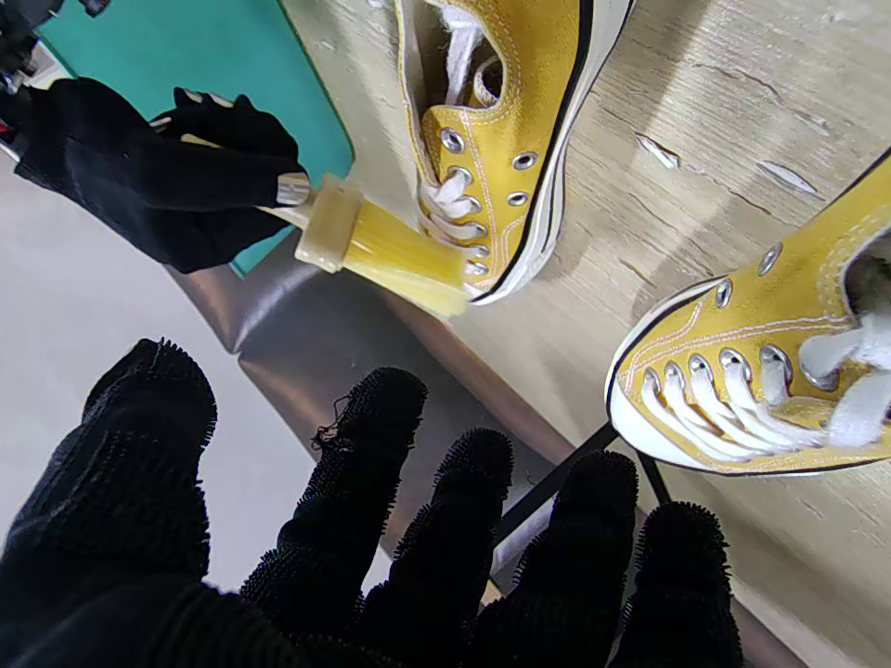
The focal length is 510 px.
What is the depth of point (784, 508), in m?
0.264
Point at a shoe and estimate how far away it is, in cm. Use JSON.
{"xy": [799, 369], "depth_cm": 12.6}
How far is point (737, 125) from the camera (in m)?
0.155
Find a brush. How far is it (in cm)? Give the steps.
Location: (357, 239)
Edge pixels: (295, 206), (466, 299)
Size in the image = sqrt((466 - 295)**2 + (299 - 206)**2) = 195 px
Real size ~ 8.9 cm
Distance from the camera = focal length * real size / size in the image = 510 * 8.9 / 195 = 23.3 cm
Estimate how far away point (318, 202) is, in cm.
22.5
